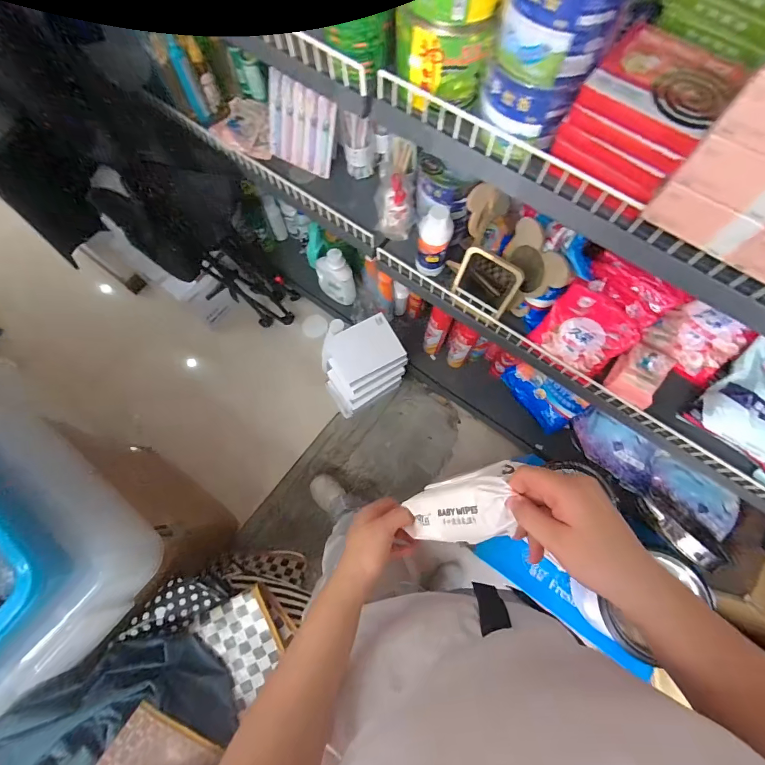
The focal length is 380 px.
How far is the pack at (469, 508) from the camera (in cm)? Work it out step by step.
Edges: (402, 506), (509, 485)
True span ≈ 11.1 cm
Span in the image = √((509 - 402)² + (506 - 485)²) = 109 px
Distance = focal length × true span / span in the image = 380 × 11.1 / 109 = 38.7 cm
